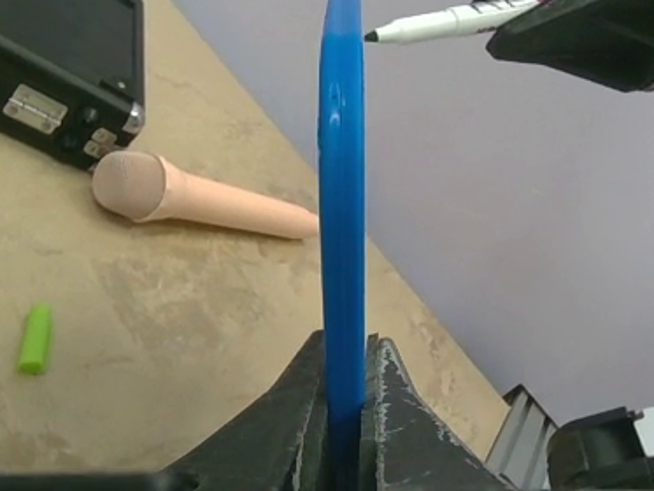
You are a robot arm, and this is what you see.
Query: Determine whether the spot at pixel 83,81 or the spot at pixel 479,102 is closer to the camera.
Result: the spot at pixel 83,81
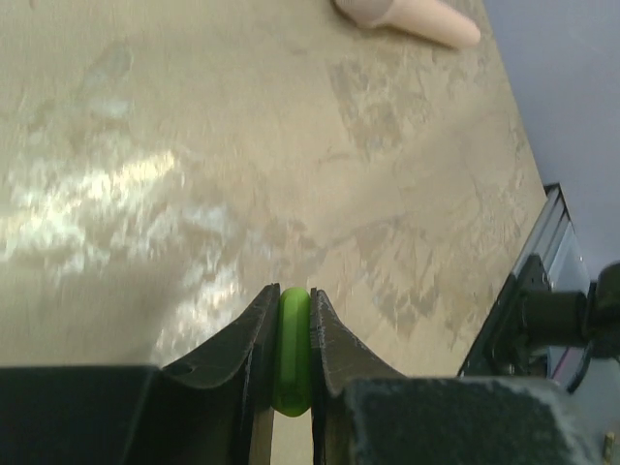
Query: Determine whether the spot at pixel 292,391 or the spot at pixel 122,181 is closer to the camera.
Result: the spot at pixel 292,391
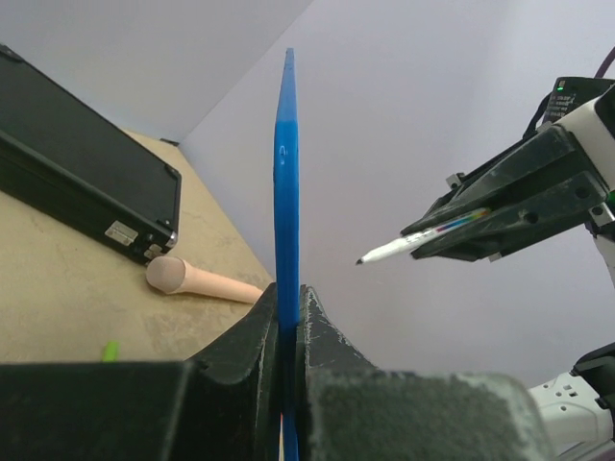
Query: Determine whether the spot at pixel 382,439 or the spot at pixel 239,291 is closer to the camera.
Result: the spot at pixel 382,439
